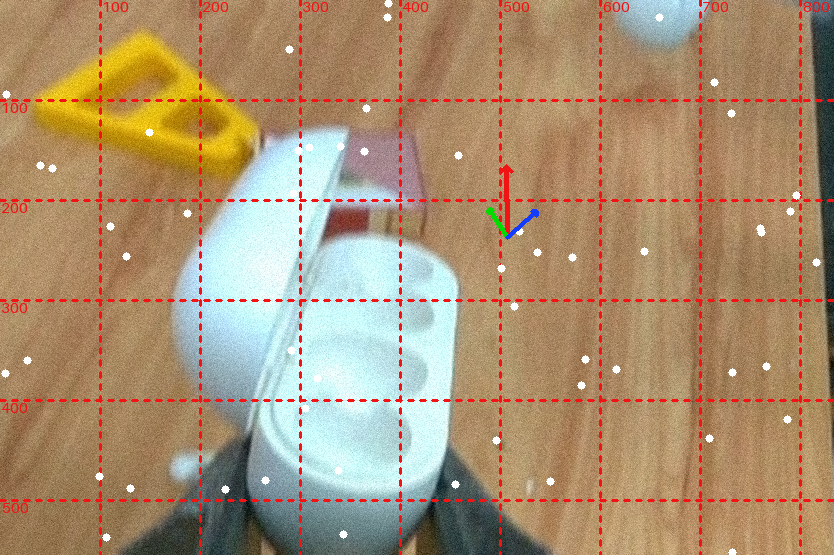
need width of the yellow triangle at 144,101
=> 12.4 cm
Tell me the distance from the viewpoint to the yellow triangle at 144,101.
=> I'd say 57.0 cm.
